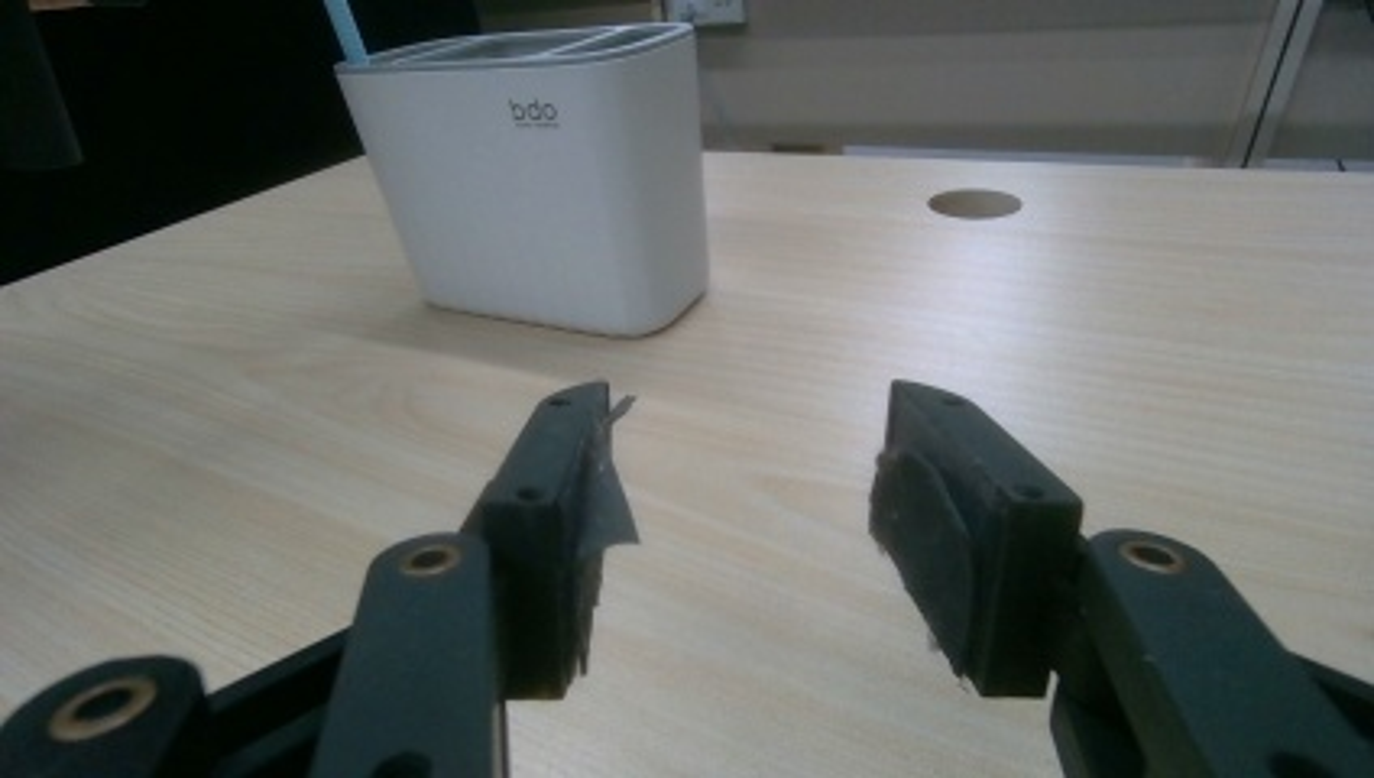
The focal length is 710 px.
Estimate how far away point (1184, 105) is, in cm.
127.3
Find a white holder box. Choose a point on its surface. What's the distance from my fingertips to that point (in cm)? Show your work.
Where the fingertips would meet: pixel (741, 443), depth ≈ 11.2 cm
White holder box: pixel (533, 128), depth ≈ 25.5 cm
Ahead = object depth − fingertip depth = 25.5 − 11.2 = 14.3 cm
Right of the fingertips ≈ -6.4 cm
Down from the fingertips ≈ -10.4 cm
Straight-line distance = √(ahead² + right² + down²) = √(14.3² + (-6.4)² + (-10.4)²) = 18.8 cm
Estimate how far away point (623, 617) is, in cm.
18.0
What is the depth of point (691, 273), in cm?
30.8
